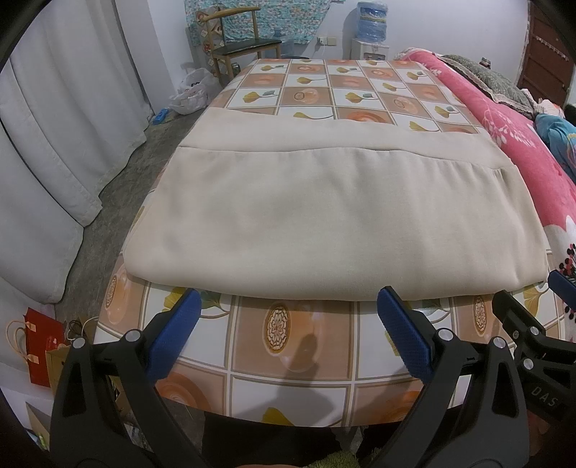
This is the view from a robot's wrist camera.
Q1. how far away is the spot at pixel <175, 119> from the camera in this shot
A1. 132 centimetres.

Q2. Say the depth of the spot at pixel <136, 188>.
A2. 97 centimetres.

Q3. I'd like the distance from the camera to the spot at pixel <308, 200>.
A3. 18 centimetres.

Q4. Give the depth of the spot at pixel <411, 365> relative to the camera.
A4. 6 centimetres.

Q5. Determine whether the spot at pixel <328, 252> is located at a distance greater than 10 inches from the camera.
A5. No.

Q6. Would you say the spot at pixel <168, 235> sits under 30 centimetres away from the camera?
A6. Yes.

